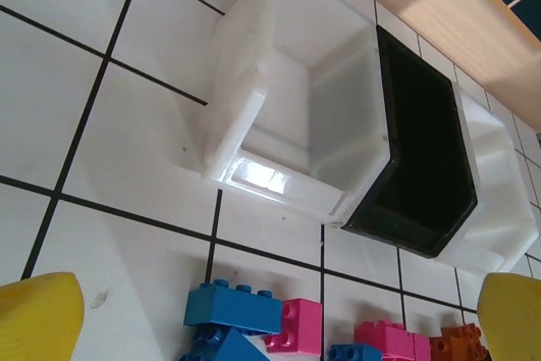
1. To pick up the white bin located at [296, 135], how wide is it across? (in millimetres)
171
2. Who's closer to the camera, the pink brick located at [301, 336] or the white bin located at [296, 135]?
pink brick
